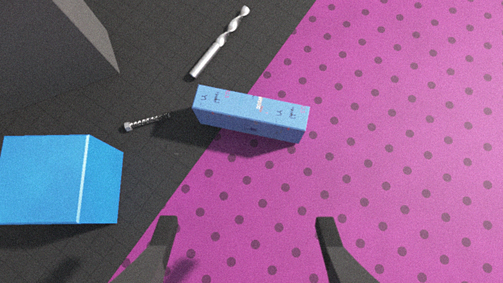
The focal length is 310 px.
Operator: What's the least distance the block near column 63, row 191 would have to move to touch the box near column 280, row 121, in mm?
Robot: 60
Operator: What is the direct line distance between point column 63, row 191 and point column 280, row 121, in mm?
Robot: 132
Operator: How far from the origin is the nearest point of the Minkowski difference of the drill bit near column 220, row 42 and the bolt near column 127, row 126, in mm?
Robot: 33
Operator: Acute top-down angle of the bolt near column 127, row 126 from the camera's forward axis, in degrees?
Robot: 77
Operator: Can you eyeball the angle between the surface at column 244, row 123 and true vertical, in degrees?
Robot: 0
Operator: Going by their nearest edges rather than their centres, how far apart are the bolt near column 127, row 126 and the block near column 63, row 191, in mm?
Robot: 16
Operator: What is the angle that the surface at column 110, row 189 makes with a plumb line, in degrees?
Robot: 0
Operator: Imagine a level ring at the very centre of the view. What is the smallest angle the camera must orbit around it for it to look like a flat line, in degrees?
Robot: 75
